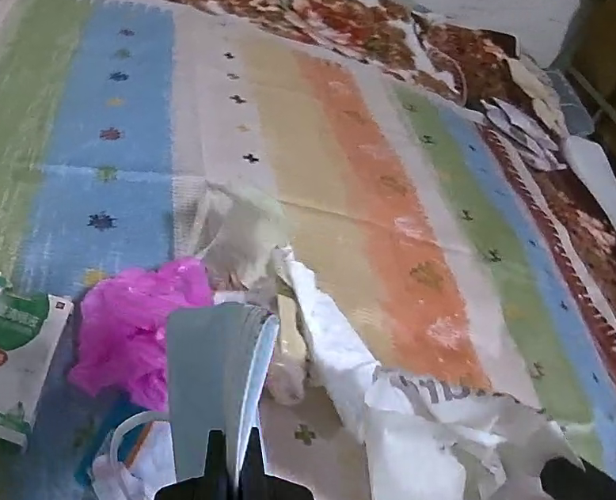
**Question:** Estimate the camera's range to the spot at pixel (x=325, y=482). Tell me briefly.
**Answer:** The estimated depth of the spot at pixel (x=325, y=482) from the camera is 302 mm.

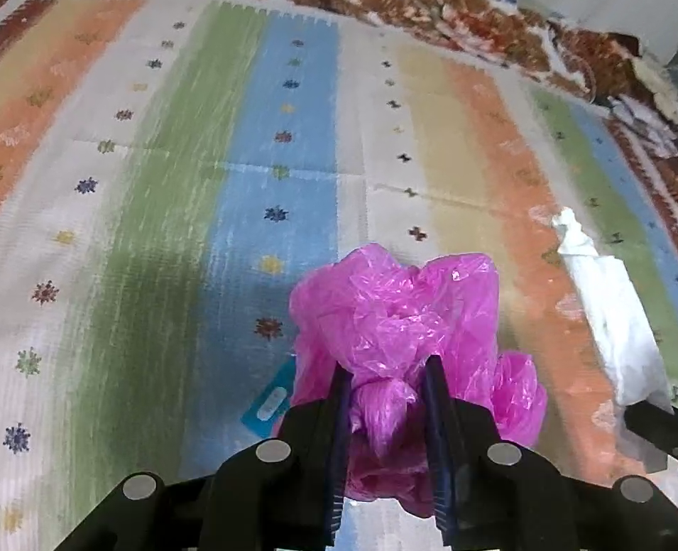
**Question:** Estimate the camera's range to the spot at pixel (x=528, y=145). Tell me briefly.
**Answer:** The estimated depth of the spot at pixel (x=528, y=145) from the camera is 628 mm.

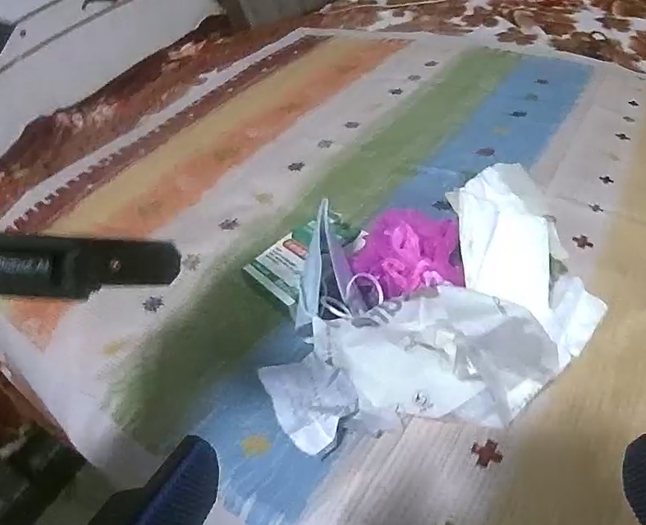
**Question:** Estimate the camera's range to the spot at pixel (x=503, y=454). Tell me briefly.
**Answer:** The estimated depth of the spot at pixel (x=503, y=454) from the camera is 287 mm.

